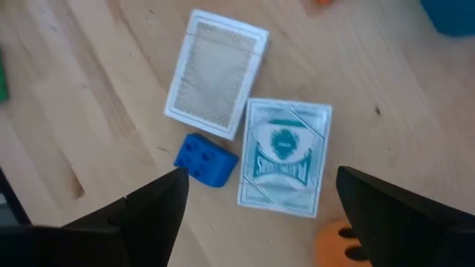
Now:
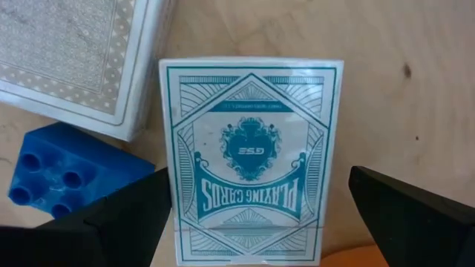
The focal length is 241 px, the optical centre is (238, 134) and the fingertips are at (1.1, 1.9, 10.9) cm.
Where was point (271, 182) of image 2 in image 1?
[293, 162]
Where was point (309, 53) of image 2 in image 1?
[321, 101]
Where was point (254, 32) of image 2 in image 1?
[294, 91]
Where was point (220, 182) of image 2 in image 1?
[267, 158]
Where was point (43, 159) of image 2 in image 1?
[193, 146]
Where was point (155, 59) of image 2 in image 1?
[247, 101]
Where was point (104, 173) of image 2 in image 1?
[217, 156]
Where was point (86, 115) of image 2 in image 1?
[215, 127]
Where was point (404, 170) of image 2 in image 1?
[382, 169]
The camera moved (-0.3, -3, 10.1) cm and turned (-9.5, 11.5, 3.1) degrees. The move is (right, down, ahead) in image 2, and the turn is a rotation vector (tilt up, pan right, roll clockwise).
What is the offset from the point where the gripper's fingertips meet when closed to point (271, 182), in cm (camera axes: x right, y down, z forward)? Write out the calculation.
Match in image 1: (293, 162)
Lens distortion: small
Without the rotation = (293, 162) rotated by (9.5, -11.5, -3.1) degrees = (244, 120)
Parallax in y = 120 - 182 = -62 px
Pixels from centre = 120 - 134 = -14 px
Depth = (focal length · move down - pixels from centre · move ahead) / parallax = (241 · (-3) - (-14) · 10.1) / (-62) = (-723 - (-141.4)) / (-62) = -581.6 / (-62) = 9.4 cm
Right of the camera = (x - centre x) · depth / focal length = (271 - 238) · 9.4 / 241 = 1.3 cm
Down from the camera = (y - centre y) · depth / focal length = (182 - 134) · 9.4 / 241 = 1.9 cm
Offset = (right, down, depth) - fingertips = (1.3, 1.9, 9.4) - (1.1, 1.9, 10.9) = (0.2, 0.0, -1.5) cm
Is that point where the fingertips would close? yes
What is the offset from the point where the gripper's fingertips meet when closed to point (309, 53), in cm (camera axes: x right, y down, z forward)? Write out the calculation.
Match in image 1: (321, 101)
Lens distortion: small
Without the rotation = (321, 101) rotated by (9.5, -11.5, -3.1) degrees = (269, 58)
Parallax in x = 269 - 309 = -40 px
Pixels from centre = 269 - 238 = 31 px
Depth = (focal length · move right - pixels from centre · move ahead) / parallax = (241 · (-0.3) - 31 · 10.1) / (-40) = (-72.3 - 313.1) / (-40) = -385.4 / (-40) = 9.6 cm
Right of the camera = (x - centre x) · depth / focal length = (309 - 238) · 9.6 / 241 = 2.8 cm
Down from the camera = (y - centre y) · depth / focal length = (53 - 134) · 9.6 / 241 = -3.2 cm
Offset = (right, down, depth) - fingertips = (2.8, -3.2, 9.6) - (1.1, 1.9, 10.9) = (1.7, -5.1, -1.3) cm
Is that point where the fingertips would close? no
